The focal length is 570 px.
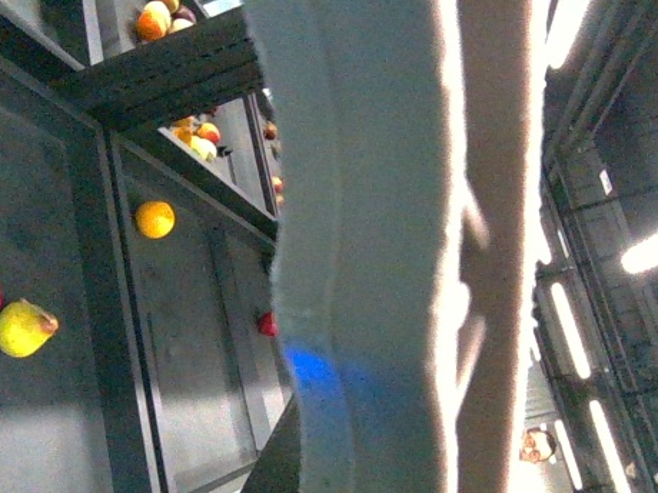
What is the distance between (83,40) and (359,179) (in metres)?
1.212

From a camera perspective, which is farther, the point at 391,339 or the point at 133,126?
the point at 133,126

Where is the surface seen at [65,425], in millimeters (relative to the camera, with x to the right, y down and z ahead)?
(-381, 258, 781)

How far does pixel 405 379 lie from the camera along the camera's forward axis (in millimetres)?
75

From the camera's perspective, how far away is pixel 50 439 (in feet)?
2.443

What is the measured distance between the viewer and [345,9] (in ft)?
0.221

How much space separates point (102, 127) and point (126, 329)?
1.297 feet

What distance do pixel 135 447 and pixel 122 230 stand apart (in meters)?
0.383

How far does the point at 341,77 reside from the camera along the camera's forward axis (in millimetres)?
70

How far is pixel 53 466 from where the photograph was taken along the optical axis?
0.736 meters

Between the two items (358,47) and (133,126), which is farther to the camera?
(133,126)

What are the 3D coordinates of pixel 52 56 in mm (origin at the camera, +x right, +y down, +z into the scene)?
(-481, -331, 969)

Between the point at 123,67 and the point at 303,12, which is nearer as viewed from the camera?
the point at 303,12

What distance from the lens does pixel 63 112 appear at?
0.937 metres

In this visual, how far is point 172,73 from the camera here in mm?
1004

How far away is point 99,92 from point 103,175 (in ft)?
0.477

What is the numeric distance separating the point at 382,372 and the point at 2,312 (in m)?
0.759

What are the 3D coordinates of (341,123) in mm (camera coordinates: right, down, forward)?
(1, -15, 71)

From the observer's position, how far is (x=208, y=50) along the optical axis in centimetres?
98.0

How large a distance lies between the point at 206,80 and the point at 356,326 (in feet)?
3.467

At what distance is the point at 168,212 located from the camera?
49.16 inches
